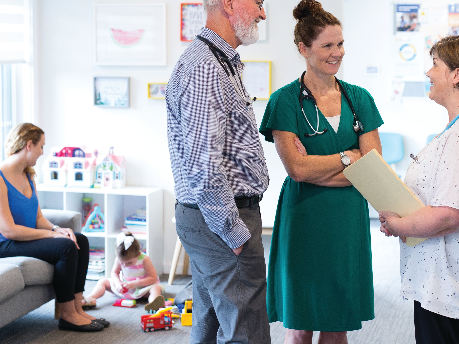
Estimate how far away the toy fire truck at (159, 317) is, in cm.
343.9
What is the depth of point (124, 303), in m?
3.799
